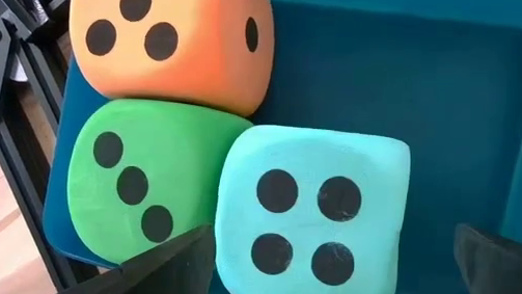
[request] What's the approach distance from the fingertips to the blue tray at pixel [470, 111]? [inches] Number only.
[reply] 3.9
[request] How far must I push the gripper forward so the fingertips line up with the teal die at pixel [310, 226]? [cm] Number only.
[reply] 1.7
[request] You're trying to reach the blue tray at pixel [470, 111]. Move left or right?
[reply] right
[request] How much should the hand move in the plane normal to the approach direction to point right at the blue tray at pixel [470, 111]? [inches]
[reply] right by 3.3, up by 1.0
